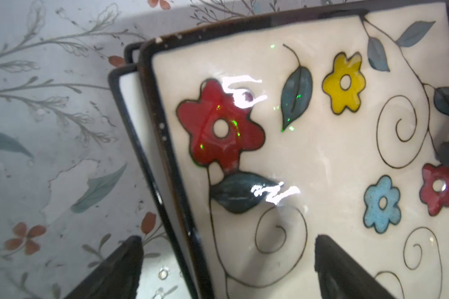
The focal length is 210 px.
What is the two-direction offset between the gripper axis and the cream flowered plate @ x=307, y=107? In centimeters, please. Move 4.3 centimeters to the right and 4.6 centimeters up.
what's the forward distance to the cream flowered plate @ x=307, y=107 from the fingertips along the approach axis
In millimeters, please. Something like 44 millimeters.
